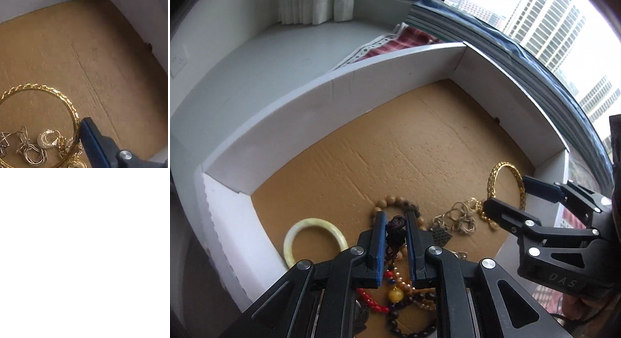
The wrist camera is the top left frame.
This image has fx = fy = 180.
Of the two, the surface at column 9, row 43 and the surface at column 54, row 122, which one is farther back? The surface at column 9, row 43.
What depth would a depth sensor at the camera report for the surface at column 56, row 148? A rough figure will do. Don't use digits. Two hundred three millimetres.
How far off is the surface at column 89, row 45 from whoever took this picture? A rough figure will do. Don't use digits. Two hundred seventy-one millimetres.
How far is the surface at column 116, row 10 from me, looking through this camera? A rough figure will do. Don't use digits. Three hundred eleven millimetres.
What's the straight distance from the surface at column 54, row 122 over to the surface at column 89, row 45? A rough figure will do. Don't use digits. One hundred twenty-eight millimetres.
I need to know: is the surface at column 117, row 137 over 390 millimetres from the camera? No.
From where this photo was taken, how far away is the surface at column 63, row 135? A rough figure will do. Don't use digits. Two hundred twelve millimetres.
